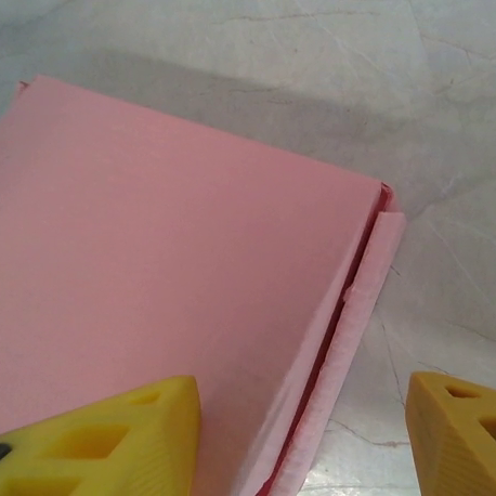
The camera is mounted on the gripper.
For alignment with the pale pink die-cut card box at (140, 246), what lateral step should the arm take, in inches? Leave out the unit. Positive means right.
-1.9
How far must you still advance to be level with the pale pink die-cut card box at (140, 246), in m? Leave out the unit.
0.043
